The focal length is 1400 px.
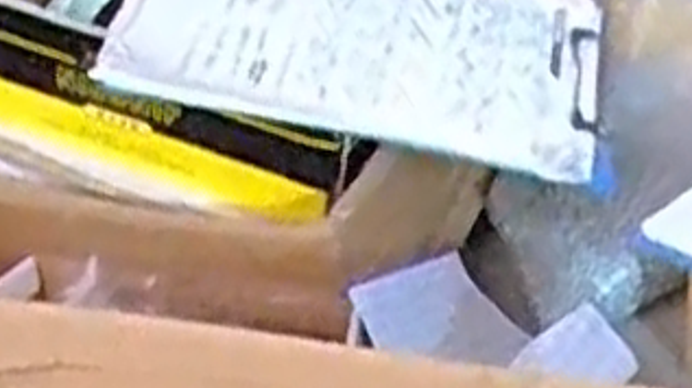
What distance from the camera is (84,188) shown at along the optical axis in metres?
0.960

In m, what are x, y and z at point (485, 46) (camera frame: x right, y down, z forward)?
(0.091, -0.096, 0.933)

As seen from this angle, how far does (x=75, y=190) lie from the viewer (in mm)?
963

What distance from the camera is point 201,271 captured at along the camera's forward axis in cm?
87.6

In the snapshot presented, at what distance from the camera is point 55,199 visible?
0.973m

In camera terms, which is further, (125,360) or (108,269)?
(108,269)

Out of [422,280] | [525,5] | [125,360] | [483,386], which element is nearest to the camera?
[483,386]

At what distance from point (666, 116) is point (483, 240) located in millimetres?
161

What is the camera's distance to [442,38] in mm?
931

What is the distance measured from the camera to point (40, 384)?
0.652 meters

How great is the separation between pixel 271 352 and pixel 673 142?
1.380 ft

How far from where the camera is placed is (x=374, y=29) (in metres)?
0.928

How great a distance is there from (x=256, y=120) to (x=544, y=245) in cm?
23.0

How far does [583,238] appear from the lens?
935 millimetres

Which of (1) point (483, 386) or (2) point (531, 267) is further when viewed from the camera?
(2) point (531, 267)

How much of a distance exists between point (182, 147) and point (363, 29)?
0.144m

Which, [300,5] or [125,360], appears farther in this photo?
[300,5]

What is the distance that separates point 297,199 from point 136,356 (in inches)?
11.99

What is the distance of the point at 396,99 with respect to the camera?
872 millimetres

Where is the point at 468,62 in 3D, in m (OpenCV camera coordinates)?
(0.078, -0.084, 0.912)

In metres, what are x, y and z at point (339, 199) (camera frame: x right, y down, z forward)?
(-0.004, 0.003, 0.872)

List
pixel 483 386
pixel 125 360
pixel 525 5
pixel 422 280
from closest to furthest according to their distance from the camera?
pixel 483 386 → pixel 125 360 → pixel 422 280 → pixel 525 5

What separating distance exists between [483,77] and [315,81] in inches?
4.43
